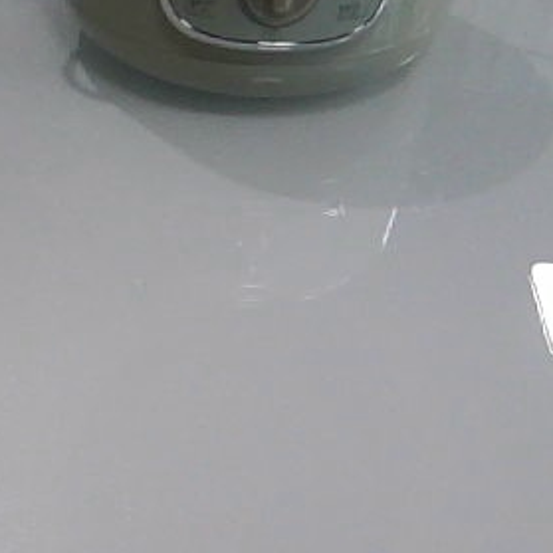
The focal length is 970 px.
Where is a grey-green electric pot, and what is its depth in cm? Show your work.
Location: (232, 22)
Opposite edges: (84, 24), (437, 24)
Span in pixels = 437 − 84 = 353 px
Physical span ≈ 20.4 cm
Depth = focal length × physical span / span in pixels = 970 × 20.4 / 353 = 56.1 cm
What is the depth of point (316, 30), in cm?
52.1
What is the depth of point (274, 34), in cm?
51.9
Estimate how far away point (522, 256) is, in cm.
49.3
